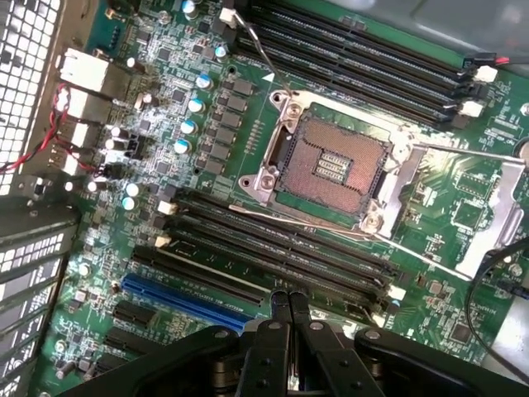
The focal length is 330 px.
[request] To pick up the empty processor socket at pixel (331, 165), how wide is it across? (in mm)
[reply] 57mm
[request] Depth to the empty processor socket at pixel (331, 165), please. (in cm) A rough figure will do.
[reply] 20cm
